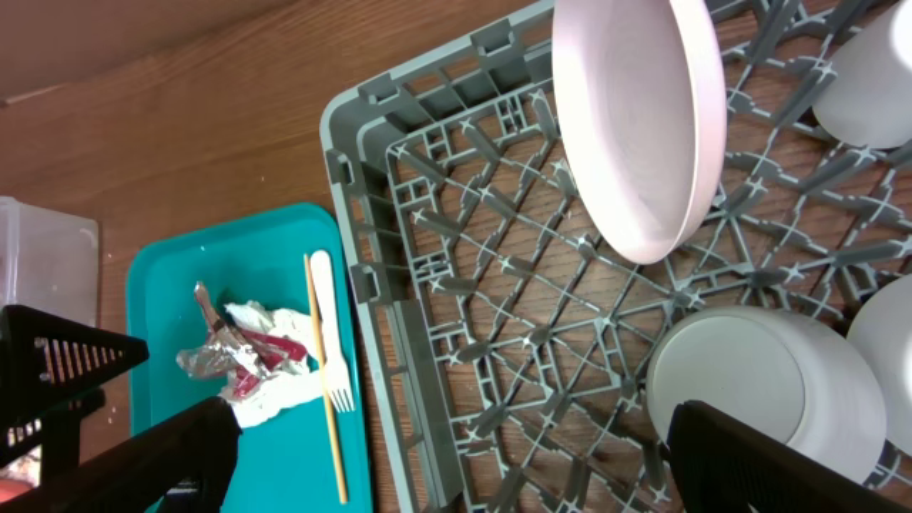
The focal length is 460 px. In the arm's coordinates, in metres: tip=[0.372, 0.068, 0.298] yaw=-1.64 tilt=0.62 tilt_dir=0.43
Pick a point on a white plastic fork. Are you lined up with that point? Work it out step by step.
White plastic fork: at (321, 264)
Going straight down, the gripper lands at: (572, 335)
Offset right in the image ≈ -0.241 m
Offset up in the image ≈ 0.062 m
Image right, in the arm's axes = (cos(yaw), sin(yaw)) = (cos(-1.64), sin(-1.64)) = (-0.069, -0.998)
Image up, in the arm's axes = (-sin(yaw), cos(yaw)) = (0.998, -0.069)
Move = offset right × image right + offset up × image up = -0.241 × (-0.069, -0.998) + 0.062 × (0.998, -0.069) = (0.079, 0.236) m
New position = tip + move = (0.372, 0.068) + (0.079, 0.236) = (0.451, 0.304) m
Distance to move = √(0.079² + 0.236²) = 0.249 m
Lined up (within 0.02 m)? 0.249 ≥ 0.02, so no
